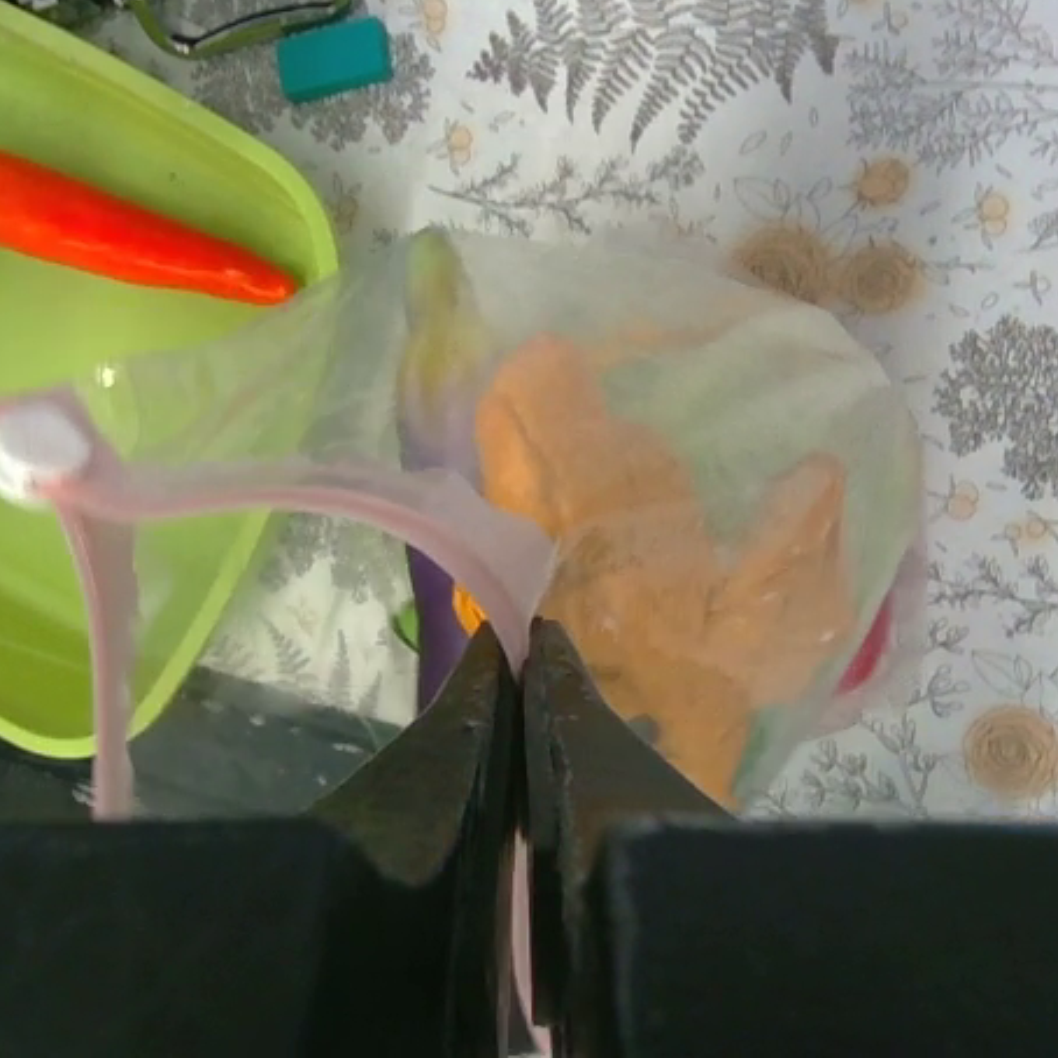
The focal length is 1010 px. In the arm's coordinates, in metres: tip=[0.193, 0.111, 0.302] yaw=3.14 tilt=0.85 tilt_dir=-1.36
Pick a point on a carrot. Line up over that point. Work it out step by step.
Carrot: pixel (12, 201)
Spot straight below the gripper: (695, 519)
Gap right in the picture ≈ -0.299 m
Gap up in the picture ≈ 0.146 m
Picture right, in the arm's axes = (cos(yaw), sin(yaw)) = (cos(3.14), sin(3.14)) = (-1.000, 0.002)
Picture up, in the arm's axes = (-sin(yaw), cos(yaw)) = (-0.002, -1.000)
Move = gap right * picture right + gap up * picture up = -0.299 * (-1.000, 0.002) + 0.146 * (-0.002, -1.000) = (0.299, -0.147) m
New position = tip + move = (0.193, 0.111) + (0.299, -0.147) = (0.492, -0.036) m
Distance to move = sqrt(0.299^2 + (-0.147)^2) = 0.333 m
Lined up before moving (within 0.02 m)? 0.333 >= 0.02, so no
